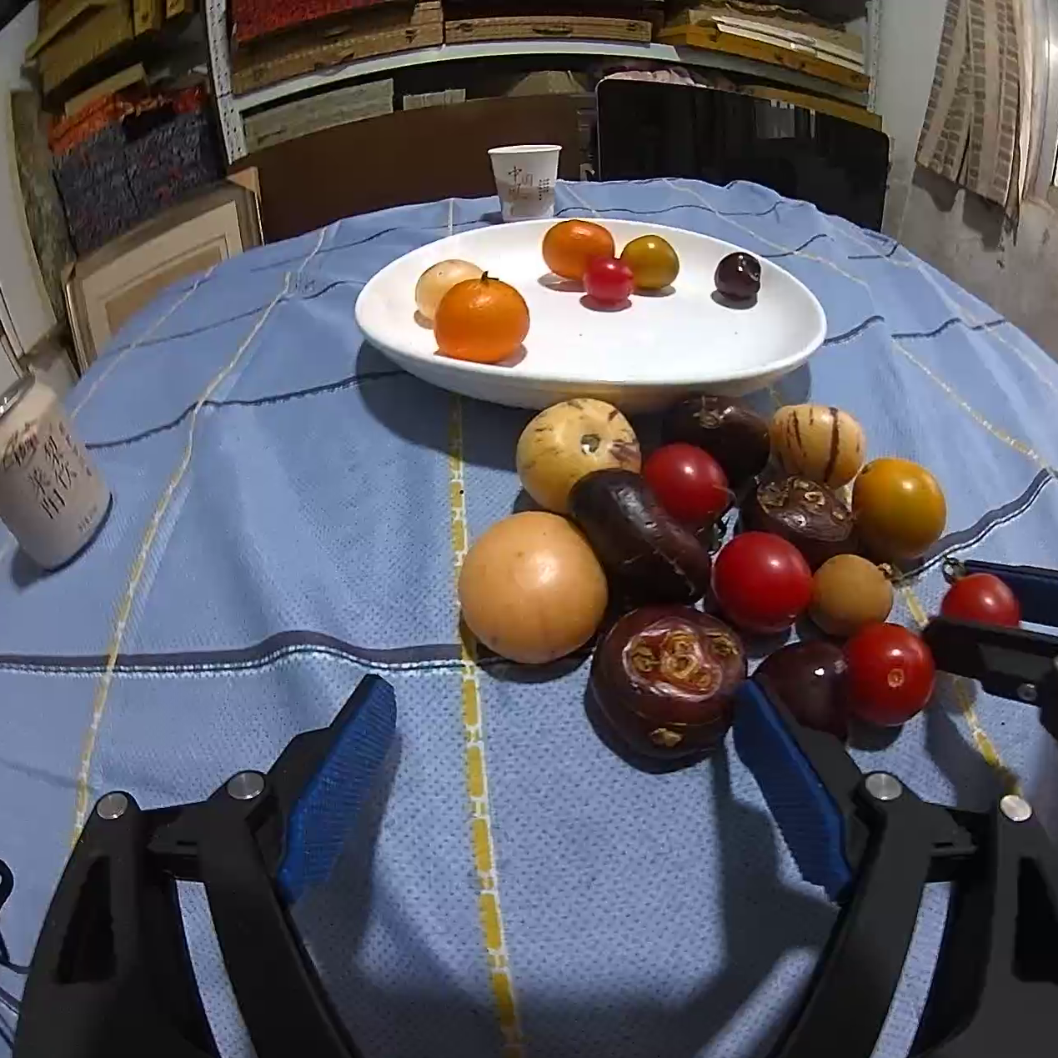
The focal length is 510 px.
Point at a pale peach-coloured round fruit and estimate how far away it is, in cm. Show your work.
Position in the image: (530, 581)
Edge pixels: (495, 524), (565, 654)
Size in the image = sqrt((565 - 495)^2 + (654 - 524)^2) = 148 px
True size: about 4.1 cm
Distance from the camera = focal length * true size / size in the image = 510 * 4.1 / 148 = 14.1 cm
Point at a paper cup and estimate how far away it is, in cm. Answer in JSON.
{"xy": [526, 171], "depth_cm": 39.4}
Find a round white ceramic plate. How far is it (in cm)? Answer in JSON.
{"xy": [679, 340], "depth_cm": 25.4}
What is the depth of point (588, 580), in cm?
13.6
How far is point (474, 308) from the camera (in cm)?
20.8
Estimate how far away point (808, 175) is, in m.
1.191
